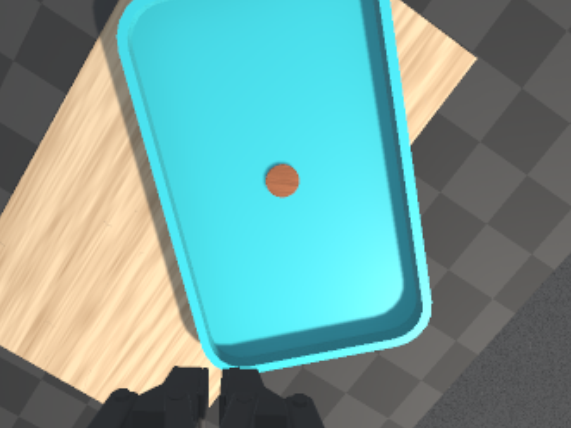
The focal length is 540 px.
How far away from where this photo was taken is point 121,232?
42.5 centimetres

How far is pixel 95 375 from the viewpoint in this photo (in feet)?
1.500

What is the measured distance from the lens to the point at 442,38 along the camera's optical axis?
40.3cm

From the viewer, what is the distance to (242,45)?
1.284 ft

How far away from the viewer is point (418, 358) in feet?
1.548

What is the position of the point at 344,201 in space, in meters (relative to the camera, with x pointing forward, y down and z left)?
(0.427, -0.010, -0.045)

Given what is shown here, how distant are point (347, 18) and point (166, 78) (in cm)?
13.6

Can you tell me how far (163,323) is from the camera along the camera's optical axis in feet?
1.470

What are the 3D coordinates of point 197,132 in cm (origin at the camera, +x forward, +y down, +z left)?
(40.5, -6.2, 6.7)

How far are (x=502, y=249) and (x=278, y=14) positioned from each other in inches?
9.94

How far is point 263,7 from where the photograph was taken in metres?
0.386

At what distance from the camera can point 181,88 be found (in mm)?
396

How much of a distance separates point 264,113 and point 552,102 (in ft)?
0.692

